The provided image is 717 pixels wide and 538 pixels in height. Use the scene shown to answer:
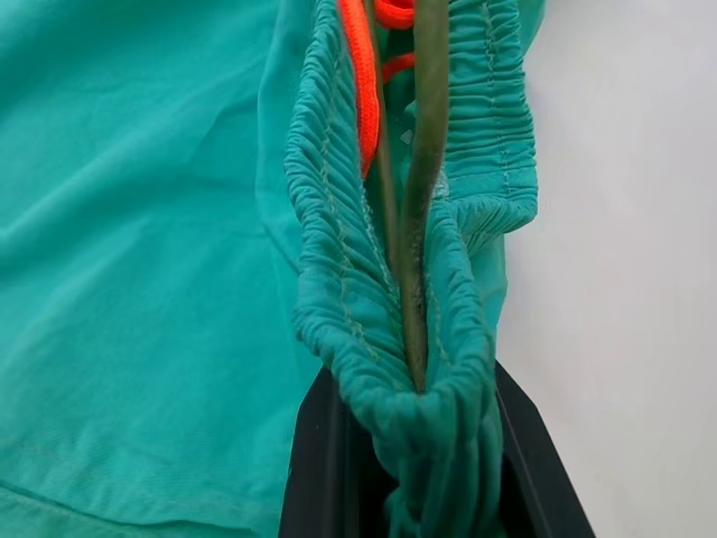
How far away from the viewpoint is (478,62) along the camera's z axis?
111 millimetres

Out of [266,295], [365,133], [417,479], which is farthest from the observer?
[266,295]

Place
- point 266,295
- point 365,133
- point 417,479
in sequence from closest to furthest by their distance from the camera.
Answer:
1. point 417,479
2. point 365,133
3. point 266,295

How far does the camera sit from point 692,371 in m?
0.170

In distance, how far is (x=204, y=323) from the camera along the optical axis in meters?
0.141

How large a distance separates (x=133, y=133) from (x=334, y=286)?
0.123 m

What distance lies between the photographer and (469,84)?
0.110 m

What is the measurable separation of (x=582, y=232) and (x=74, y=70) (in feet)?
0.667

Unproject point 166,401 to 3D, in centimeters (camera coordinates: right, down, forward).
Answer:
(-5.6, 4.0, 13.3)

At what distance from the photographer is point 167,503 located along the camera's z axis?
123mm

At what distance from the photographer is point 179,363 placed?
13.7cm

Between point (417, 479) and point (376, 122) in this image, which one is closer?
point (417, 479)

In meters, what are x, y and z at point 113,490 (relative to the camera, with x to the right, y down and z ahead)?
(-0.069, 0.063, 0.125)

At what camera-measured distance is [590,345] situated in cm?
16.5

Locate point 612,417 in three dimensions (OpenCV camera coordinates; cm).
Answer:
(9.4, 5.4, 16.0)

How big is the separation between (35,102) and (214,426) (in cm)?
13.4

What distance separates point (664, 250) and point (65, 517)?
9.10 inches

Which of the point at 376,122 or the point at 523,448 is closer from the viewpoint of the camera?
the point at 523,448

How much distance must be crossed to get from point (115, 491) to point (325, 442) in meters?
0.099

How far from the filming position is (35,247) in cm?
14.6

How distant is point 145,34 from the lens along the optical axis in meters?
0.165
